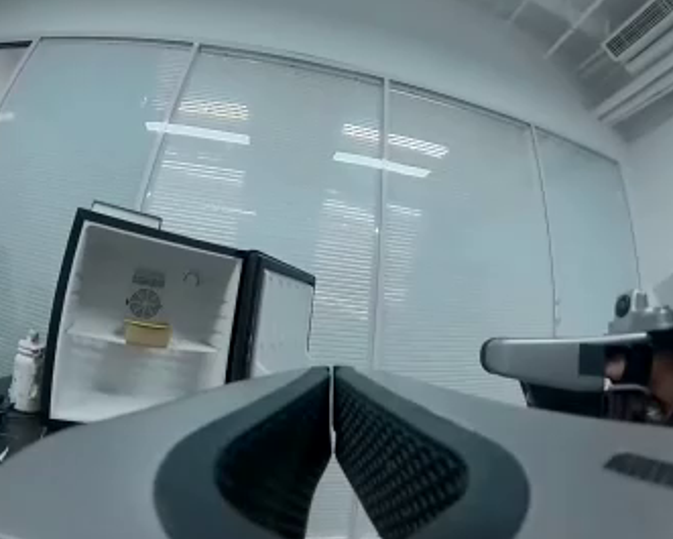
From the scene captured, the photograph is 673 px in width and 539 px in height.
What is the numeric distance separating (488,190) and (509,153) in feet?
1.18

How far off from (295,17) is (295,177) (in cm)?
110.8

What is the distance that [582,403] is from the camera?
147 millimetres

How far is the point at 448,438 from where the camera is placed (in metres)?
0.07

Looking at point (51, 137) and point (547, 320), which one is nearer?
point (51, 137)

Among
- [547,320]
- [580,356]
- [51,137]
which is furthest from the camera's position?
[547,320]

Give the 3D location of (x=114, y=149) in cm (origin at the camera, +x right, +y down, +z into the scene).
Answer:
(-103.7, -53.1, 115.9)

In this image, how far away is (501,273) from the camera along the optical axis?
1.54 m

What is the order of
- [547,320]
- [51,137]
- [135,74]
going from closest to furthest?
1. [51,137]
2. [135,74]
3. [547,320]

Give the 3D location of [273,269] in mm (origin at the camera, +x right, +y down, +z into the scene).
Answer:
(-169, 2, 816)

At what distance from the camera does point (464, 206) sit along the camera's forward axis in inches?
60.80

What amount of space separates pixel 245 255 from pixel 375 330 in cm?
76.1

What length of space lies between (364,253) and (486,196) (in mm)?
817

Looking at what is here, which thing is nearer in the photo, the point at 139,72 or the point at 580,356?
the point at 580,356

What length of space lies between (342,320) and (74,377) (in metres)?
0.97

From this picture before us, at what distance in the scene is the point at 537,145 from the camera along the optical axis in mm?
1774

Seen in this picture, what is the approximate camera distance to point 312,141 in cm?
139.3

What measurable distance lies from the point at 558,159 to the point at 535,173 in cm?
32.0

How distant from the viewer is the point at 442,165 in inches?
61.04

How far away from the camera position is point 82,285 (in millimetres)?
671

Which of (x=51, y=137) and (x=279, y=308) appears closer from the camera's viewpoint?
(x=279, y=308)

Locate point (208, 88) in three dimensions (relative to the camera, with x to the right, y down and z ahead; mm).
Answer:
(-653, -906, 1308)

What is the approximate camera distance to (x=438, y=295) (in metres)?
1.43
